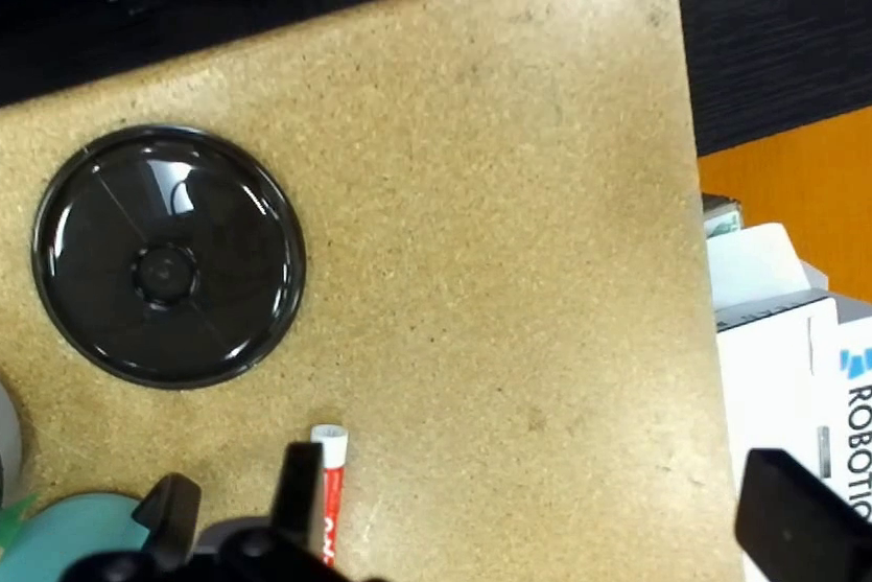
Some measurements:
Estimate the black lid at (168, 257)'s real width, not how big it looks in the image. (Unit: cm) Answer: 12.0 cm
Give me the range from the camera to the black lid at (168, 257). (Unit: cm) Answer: 34.0 cm
